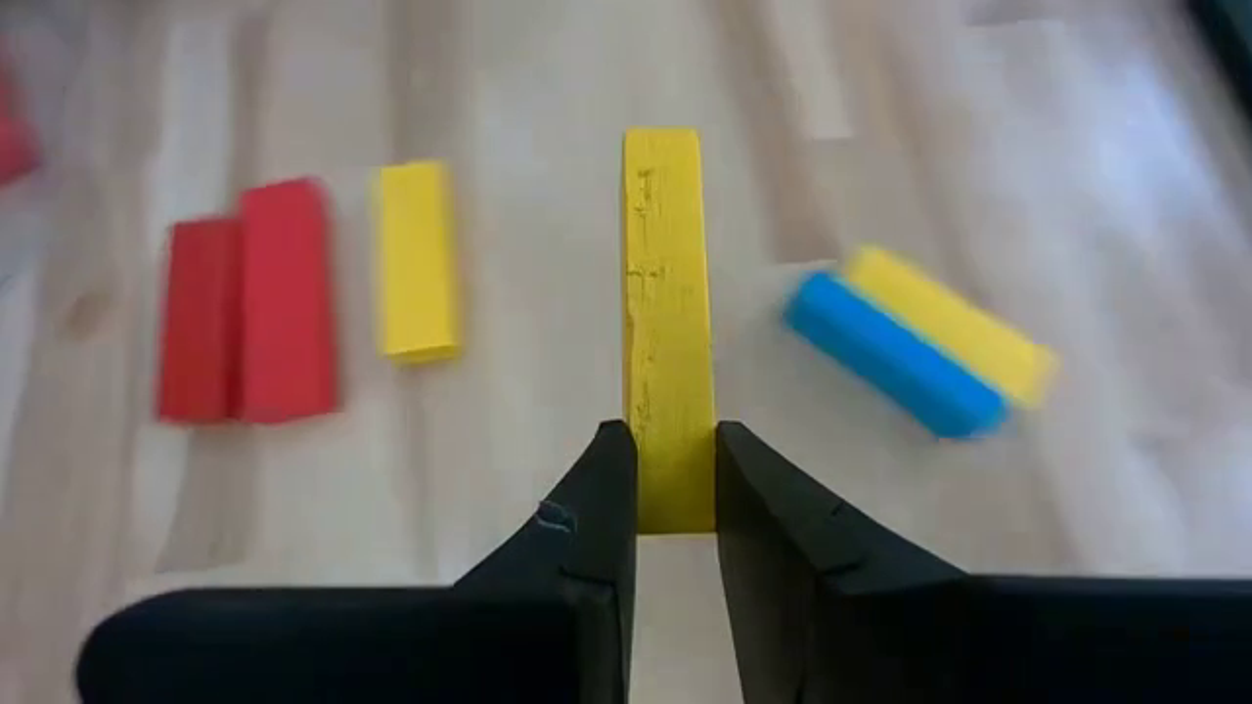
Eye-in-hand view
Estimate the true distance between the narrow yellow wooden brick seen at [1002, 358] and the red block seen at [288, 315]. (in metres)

Roughly 0.247 metres.

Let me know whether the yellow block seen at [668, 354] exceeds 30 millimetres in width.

No.

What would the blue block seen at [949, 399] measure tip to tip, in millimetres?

Roughly 77 millimetres.

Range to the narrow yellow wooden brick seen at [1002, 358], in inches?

Roughly 8.5 inches.

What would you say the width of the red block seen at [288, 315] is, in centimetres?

Roughly 2.9 centimetres.

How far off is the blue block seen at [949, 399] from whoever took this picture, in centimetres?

Roughly 20.7 centimetres.

